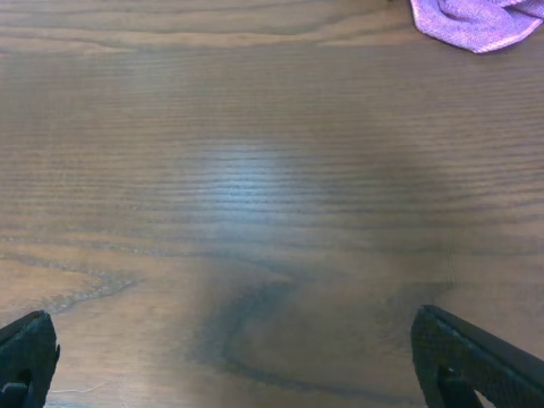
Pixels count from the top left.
<question>Does the fuzzy purple cloth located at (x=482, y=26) lie on the left-hand or right-hand side of the gripper?</question>
<answer>My answer: right.</answer>
<question>Given the gripper's current pointing direction, how far ahead of the fingertips is the fuzzy purple cloth?</question>
<answer>Roughly 21.5cm ahead of the tips.</answer>
